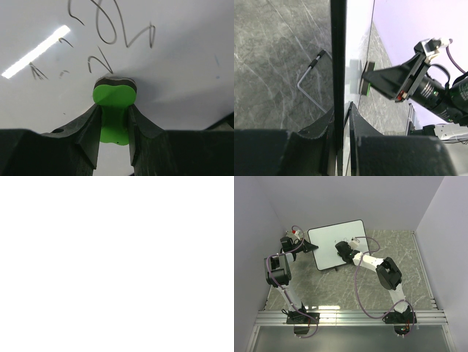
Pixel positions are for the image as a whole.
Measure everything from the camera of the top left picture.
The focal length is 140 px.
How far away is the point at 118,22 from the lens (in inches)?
4.08

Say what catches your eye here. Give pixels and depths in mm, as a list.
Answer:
- green eraser (113, 97): 119 mm

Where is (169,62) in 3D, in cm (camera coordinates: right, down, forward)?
(3.9, -1.9, 11.3)

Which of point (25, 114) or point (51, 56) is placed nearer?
point (51, 56)

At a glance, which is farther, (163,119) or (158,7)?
(163,119)

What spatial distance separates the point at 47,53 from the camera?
13.1 cm

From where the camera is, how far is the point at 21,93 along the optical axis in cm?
16.9

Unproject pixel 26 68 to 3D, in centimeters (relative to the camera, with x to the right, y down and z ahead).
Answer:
(-9.5, -2.0, 14.5)

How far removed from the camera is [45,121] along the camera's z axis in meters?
0.190

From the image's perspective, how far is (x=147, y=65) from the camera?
118mm

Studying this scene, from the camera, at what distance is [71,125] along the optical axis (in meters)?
0.085

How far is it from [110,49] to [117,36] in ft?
0.040

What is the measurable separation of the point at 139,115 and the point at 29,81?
0.126 m

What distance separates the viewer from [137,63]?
0.389 ft

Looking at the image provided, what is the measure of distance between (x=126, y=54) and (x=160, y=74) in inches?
1.28

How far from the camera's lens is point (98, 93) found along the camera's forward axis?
11.9 cm

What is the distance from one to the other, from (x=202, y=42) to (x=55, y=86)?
139mm

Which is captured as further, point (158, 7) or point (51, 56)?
point (51, 56)
